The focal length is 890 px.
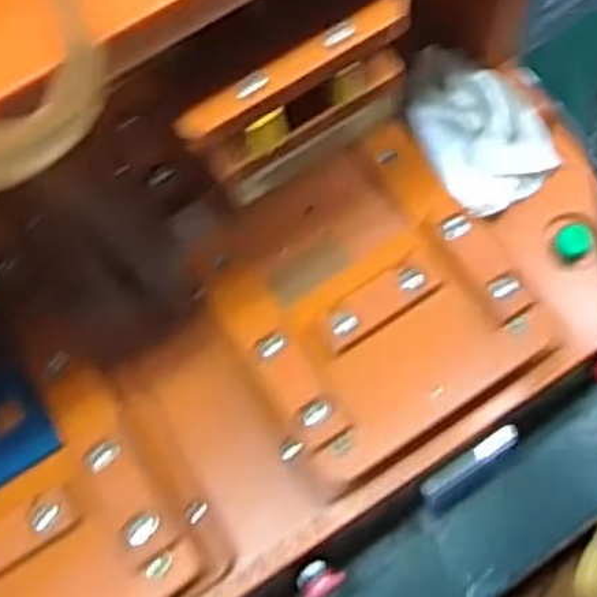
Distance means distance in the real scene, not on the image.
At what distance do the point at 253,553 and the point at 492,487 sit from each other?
0.172 metres

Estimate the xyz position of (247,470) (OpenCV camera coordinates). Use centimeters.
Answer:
(-2.3, 7.8, 41.3)

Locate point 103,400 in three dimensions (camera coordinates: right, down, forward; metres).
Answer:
(-0.085, 0.044, 0.398)

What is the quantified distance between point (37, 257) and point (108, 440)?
9.3cm

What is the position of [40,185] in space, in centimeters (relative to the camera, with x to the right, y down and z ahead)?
(-11.9, -5.2, 41.4)

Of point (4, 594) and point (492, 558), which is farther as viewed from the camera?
point (492, 558)

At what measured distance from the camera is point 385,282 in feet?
1.276

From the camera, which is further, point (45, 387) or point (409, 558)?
point (409, 558)

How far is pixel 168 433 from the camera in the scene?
0.416 meters

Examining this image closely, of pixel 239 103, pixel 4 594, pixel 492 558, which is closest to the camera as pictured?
pixel 239 103

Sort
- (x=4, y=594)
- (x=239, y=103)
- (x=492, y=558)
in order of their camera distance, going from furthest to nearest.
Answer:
(x=492, y=558) → (x=4, y=594) → (x=239, y=103)

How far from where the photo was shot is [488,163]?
424mm

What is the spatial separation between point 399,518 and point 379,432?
0.159m

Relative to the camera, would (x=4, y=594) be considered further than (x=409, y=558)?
No

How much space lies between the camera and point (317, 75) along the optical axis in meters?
0.265

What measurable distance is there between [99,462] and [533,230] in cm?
22.3

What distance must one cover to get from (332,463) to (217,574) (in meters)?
0.070

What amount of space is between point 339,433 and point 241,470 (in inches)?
2.27

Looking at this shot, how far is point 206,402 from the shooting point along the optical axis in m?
0.423

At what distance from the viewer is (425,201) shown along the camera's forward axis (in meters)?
0.402

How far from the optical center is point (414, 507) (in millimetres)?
523

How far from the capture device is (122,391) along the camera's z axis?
41.7cm

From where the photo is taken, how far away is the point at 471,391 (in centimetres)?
38.4
